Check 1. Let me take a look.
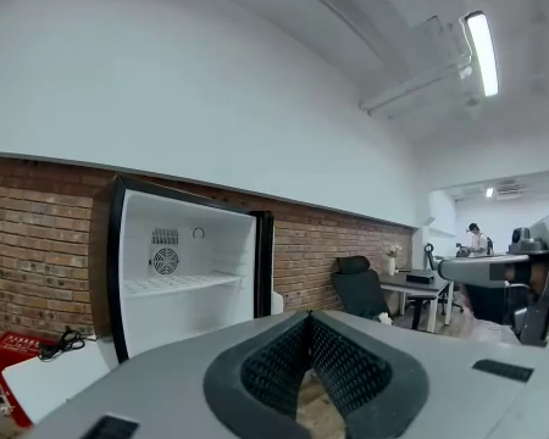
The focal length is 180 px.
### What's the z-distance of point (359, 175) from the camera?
It's roughly 1664mm from the lens.

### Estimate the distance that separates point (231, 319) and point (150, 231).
Somewhere around 386mm.

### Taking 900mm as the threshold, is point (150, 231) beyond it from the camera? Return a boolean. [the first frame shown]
False

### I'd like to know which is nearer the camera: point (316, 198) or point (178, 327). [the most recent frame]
Looks like point (178, 327).

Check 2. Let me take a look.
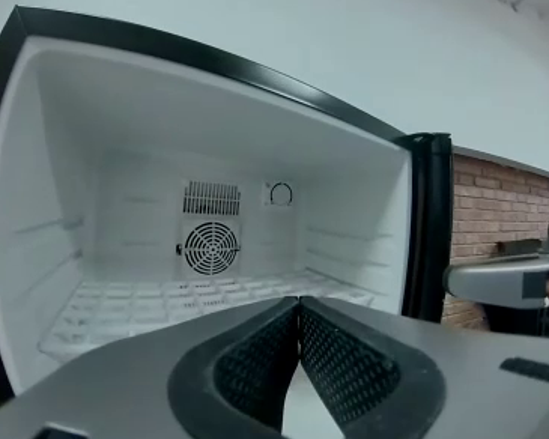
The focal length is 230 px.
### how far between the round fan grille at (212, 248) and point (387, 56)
Somewhere around 914mm.

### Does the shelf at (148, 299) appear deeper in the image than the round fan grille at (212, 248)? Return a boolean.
False

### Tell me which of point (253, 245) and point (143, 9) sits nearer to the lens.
Point (253, 245) is closer.

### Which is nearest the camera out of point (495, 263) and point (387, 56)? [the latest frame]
It looks like point (495, 263) is nearer.

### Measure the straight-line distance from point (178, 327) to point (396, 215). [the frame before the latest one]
That's roughly 2441mm.

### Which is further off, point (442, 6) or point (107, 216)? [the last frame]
Point (442, 6), it's more distant.

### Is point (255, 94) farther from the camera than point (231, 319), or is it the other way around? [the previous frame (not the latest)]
Point (255, 94) is the more distant one.

